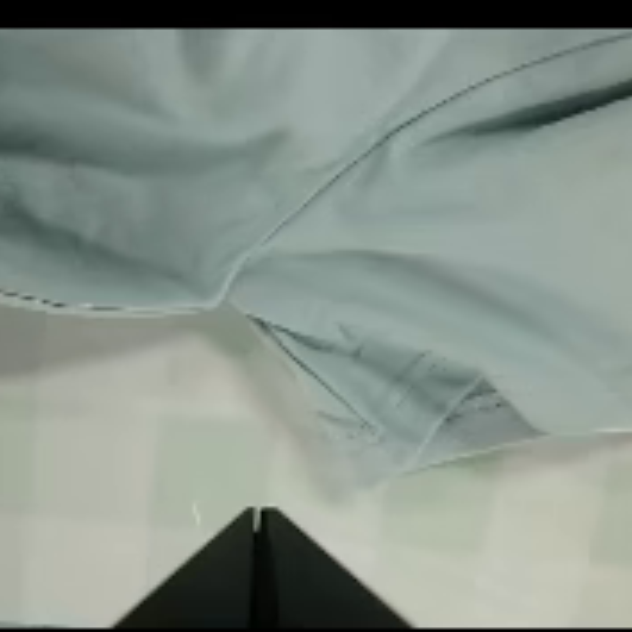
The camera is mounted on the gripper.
> What's the z-distance of the point at 594,580 from the camera?
322 mm from the camera.
> How far into the scene is the point at 337,526, counting from the camera?
Depth: 299 mm.
> How far back from the lens is the point at 276,301?
280 mm from the camera.
> please estimate depth for the point at 476,558
Depth: 313 mm.
> what depth is the point at 412,337 at
I'd estimate 292 mm.
> Let me know the depth of the point at 216,487.
It's about 289 mm away.
> distance from camera to the point at 451,319?
Depth: 292 mm.
